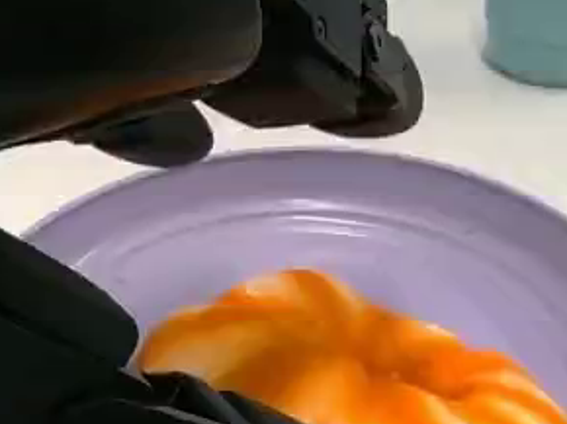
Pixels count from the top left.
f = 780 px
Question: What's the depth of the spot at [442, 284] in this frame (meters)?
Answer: 0.244 meters

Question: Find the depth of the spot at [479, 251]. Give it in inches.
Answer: 9.7 inches

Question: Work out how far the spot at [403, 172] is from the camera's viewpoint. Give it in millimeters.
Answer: 267 millimeters

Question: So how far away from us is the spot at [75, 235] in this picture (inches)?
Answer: 9.9 inches

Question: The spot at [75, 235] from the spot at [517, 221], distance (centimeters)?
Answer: 14.2 centimeters

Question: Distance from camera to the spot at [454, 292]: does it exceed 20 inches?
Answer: no

